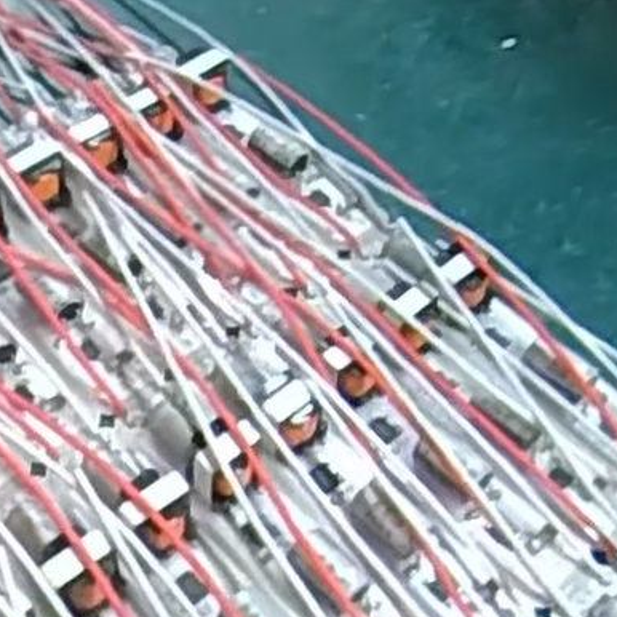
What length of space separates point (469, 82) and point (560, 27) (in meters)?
0.029

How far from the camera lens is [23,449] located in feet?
0.689

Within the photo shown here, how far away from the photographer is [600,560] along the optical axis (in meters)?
0.204

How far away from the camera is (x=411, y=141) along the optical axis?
25.9cm

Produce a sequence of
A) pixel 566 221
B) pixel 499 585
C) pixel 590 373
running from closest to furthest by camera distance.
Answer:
pixel 499 585 < pixel 590 373 < pixel 566 221

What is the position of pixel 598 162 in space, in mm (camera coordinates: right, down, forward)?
(62, -31, 258)

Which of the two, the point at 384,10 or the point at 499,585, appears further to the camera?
the point at 384,10

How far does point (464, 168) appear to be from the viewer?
10.15 inches

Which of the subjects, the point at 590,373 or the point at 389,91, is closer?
the point at 590,373

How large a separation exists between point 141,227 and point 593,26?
4.90 inches

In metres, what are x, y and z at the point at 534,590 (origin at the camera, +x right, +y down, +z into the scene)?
(0.037, 0.046, 0.199)

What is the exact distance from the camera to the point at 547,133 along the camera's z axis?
0.860ft

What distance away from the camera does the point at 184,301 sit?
0.226 metres

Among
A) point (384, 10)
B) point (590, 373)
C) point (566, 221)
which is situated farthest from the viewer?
point (384, 10)

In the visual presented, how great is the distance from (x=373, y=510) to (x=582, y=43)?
5.38 inches

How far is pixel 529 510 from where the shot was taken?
0.673ft

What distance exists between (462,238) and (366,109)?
5.5cm

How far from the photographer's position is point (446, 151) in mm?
260

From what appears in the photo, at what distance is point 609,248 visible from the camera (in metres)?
0.246

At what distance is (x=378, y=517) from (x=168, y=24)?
0.457ft

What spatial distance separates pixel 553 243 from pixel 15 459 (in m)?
0.114

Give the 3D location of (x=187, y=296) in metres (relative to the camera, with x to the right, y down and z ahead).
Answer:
(-0.023, -0.002, 0.227)

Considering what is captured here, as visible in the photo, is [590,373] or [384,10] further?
[384,10]
